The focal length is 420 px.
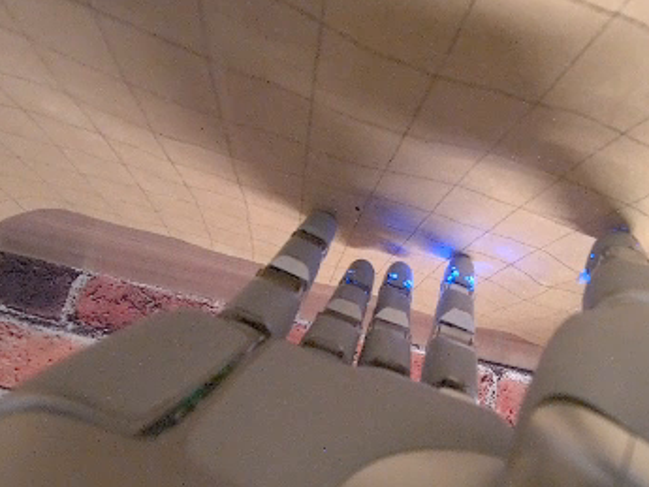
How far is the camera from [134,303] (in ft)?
1.769

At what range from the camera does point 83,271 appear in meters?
0.553

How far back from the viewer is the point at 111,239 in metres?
0.372

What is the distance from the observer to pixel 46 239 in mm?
433

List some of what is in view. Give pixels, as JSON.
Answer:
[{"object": "sheet", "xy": [474, 104]}]

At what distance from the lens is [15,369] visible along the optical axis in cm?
52.2

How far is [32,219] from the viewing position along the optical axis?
37.4cm

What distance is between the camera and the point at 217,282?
0.442 meters
